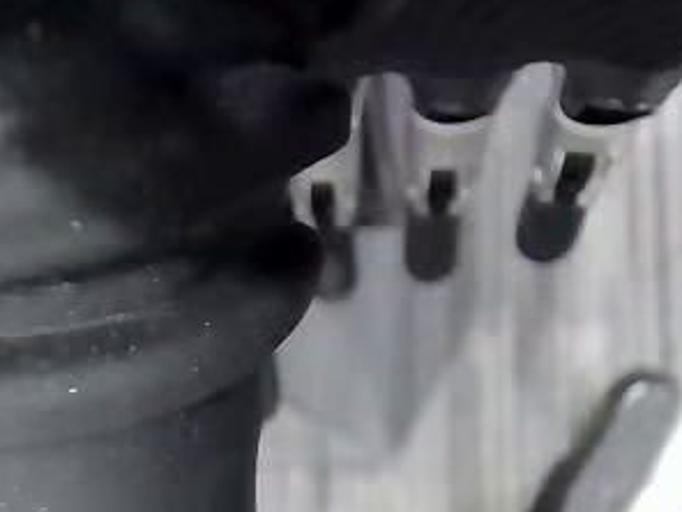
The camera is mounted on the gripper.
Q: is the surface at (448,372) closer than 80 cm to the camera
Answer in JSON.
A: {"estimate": true}
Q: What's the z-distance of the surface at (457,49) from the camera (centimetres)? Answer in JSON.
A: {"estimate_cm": 8}
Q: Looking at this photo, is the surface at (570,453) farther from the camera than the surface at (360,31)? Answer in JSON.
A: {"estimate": true}
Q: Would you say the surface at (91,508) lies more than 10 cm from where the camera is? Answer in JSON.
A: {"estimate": false}
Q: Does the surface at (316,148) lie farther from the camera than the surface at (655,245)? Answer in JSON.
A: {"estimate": false}
